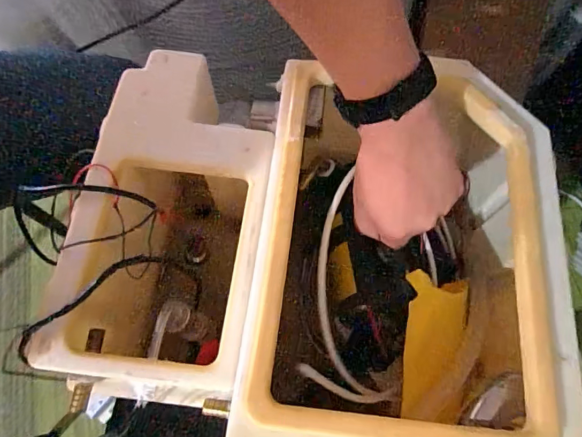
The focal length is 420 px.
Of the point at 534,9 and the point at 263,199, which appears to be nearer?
the point at 263,199

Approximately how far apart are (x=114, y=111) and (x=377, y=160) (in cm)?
22.9

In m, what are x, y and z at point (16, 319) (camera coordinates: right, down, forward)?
(-0.572, 0.210, 0.889)

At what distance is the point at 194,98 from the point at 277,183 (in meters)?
0.112

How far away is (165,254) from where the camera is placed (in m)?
0.470

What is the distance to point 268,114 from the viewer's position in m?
0.409

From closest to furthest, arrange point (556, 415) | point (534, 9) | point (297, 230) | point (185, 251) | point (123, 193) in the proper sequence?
point (556, 415), point (123, 193), point (297, 230), point (185, 251), point (534, 9)

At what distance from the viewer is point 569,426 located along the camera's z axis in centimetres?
26.5

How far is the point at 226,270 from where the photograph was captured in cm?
47.6

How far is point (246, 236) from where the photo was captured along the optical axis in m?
0.328

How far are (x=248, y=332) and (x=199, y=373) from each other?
0.043 m

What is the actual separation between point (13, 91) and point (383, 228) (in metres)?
0.424

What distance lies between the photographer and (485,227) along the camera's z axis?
46.5 centimetres

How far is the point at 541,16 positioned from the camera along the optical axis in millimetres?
797

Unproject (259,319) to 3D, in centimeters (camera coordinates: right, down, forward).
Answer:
(-2.3, 7.2, 30.0)

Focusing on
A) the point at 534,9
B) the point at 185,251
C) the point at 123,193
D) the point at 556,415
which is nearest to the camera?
the point at 556,415

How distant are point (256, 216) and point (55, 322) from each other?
16.2 cm

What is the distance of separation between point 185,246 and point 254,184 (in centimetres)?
17.2

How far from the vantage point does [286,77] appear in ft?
1.243

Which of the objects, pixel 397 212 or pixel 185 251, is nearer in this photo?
pixel 397 212

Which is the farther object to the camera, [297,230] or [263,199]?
[297,230]

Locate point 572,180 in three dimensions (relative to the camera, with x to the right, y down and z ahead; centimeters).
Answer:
(65.0, -8.8, 95.0)

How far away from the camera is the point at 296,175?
1.106 ft
